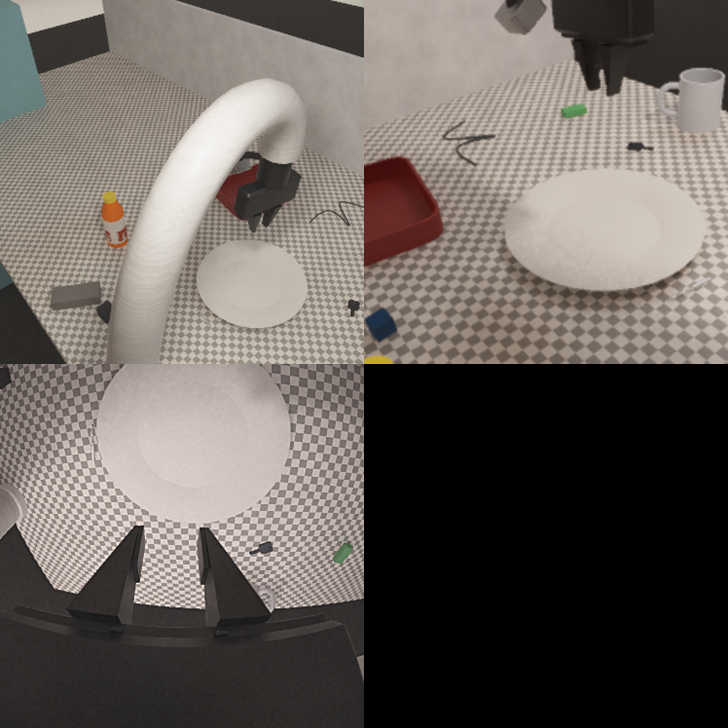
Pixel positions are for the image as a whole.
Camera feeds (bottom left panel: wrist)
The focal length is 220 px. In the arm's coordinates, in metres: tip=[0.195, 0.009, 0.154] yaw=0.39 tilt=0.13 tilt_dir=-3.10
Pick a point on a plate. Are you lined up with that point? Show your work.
Plate: pixel (194, 430)
Where the gripper would land: (192, 443)
Gap right in the image ≈ 0.001 m
Gap up in the image ≈ 0.017 m
Image right, in the arm's axes = (cos(yaw), sin(yaw)) = (cos(0.39), sin(0.39)) = (0.925, 0.380)
Image up, in the arm's axes = (-sin(yaw), cos(yaw)) = (-0.380, 0.925)
Move = gap right × image right + gap up × image up = 0.001 × (0.925, 0.380) + 0.017 × (-0.380, 0.925) = (-0.006, 0.016) m
Target = tip + move = (0.195, 0.009) + (-0.006, 0.016) = (0.189, 0.025) m
Length of the move = √((-0.006)² + 0.016²) = 0.017 m
Lined up (within 0.02 m)? 0.017 < 0.02, so yes
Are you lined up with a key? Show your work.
Key: pixel (263, 548)
Where the gripper would land: (192, 443)
Gap right in the image ≈ 0.138 m
Gap up in the image ≈ -0.167 m
Image right, in the arm's axes = (cos(yaw), sin(yaw)) = (cos(0.39), sin(0.39)) = (0.925, 0.380)
Image up, in the arm's axes = (-sin(yaw), cos(yaw)) = (-0.380, 0.925)
Move = gap right × image right + gap up × image up = 0.138 × (0.925, 0.380) + (-0.167) × (-0.380, 0.925) = (0.191, -0.102) m
Target = tip + move = (0.195, 0.009) + (0.191, -0.102) = (0.386, -0.093) m
Length of the move = √(0.191² + (-0.102)²) = 0.217 m
Lined up (within 0.02 m)? 0.217 ≥ 0.02, so no
